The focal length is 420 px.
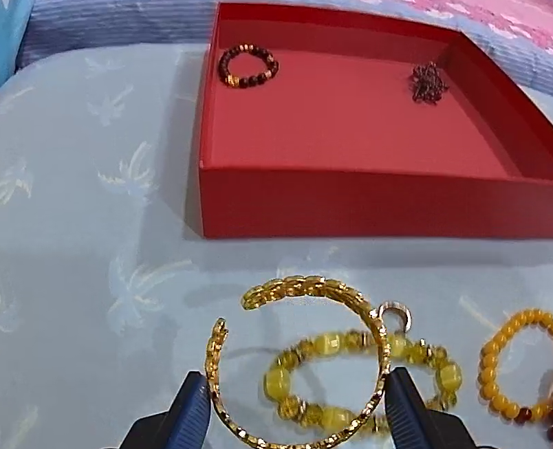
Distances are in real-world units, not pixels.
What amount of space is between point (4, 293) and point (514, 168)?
0.350m

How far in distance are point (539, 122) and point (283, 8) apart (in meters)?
0.237

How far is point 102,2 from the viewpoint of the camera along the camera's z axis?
1.274 ft

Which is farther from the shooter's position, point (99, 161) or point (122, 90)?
point (122, 90)

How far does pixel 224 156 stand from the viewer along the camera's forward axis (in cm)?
26.2

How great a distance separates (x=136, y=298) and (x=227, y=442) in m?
0.080

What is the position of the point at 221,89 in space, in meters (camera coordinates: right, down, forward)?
(-0.044, -0.107, 0.319)

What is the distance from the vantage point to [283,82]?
33.7 centimetres

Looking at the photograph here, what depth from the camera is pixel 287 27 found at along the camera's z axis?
0.363m

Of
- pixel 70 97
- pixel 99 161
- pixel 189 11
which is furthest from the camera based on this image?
pixel 189 11

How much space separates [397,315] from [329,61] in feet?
0.872

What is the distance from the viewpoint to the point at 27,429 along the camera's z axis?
140 mm

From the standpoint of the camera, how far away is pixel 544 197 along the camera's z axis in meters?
0.210

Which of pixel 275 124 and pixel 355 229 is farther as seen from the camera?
pixel 275 124

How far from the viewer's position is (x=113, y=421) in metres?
0.149

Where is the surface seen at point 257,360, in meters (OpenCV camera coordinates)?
(-0.008, 0.058, 0.174)

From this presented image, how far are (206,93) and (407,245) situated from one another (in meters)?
0.140

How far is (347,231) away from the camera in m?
0.220

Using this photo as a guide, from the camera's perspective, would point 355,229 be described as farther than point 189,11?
No

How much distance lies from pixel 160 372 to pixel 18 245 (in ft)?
0.372

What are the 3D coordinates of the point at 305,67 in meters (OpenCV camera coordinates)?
(0.024, -0.141, 0.359)

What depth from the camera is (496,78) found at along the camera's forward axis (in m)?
0.318

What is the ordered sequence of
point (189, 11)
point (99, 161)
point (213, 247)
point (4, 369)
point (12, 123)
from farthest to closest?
point (189, 11)
point (12, 123)
point (99, 161)
point (213, 247)
point (4, 369)
